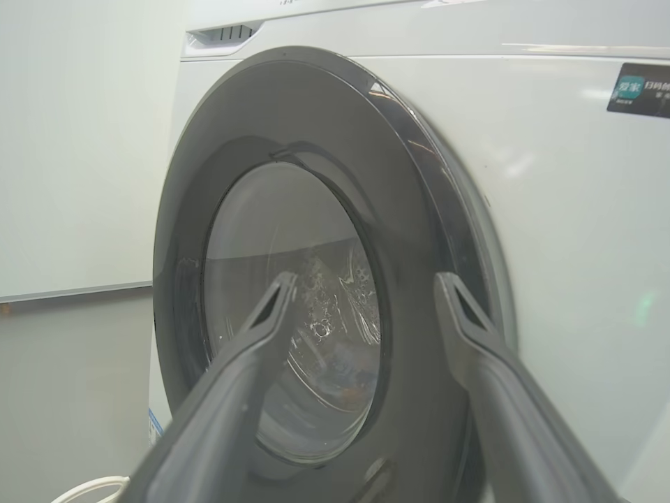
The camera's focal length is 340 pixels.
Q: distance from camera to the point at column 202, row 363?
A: 17.1in
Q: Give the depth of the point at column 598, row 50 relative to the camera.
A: 5.1in
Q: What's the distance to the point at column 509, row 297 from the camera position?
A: 7.0in
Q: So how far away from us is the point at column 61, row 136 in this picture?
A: 34.2in
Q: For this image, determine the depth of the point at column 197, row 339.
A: 17.4in
